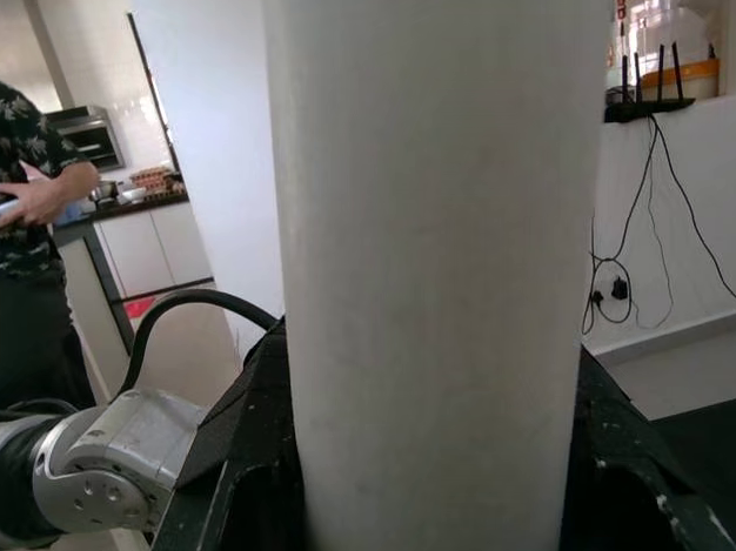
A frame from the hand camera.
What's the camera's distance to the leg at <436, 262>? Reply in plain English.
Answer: It's roughly 54 mm from the lens.
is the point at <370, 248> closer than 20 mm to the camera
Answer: No.
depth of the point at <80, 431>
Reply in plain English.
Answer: It's about 231 mm away.
